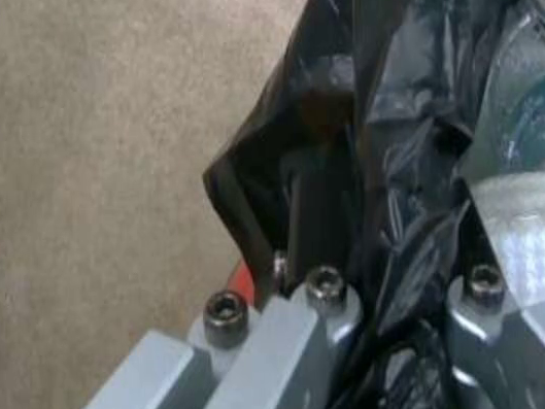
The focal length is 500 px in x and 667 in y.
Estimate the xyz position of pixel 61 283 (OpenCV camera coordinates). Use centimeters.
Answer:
(-20.0, 5.6, 51.0)

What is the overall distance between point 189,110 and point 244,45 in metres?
0.127

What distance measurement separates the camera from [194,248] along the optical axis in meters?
0.570

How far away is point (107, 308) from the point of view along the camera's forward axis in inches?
20.28

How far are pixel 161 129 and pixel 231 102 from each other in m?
0.099

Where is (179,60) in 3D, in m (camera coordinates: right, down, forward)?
(-0.118, -0.141, 0.662)

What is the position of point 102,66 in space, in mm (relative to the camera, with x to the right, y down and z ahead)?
(-200, -124, 616)

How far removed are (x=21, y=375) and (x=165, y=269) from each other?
146 millimetres

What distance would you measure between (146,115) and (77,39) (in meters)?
0.108

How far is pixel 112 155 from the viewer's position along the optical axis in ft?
1.898

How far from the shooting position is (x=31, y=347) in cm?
48.1

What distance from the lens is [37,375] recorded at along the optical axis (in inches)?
18.65

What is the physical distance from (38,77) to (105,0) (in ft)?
0.406

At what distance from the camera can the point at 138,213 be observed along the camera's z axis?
563mm

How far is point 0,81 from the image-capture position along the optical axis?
1.850ft

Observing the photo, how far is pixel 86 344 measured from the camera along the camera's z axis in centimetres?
49.7

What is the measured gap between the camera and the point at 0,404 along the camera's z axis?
0.456m

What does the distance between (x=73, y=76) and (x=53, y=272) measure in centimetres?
18.2
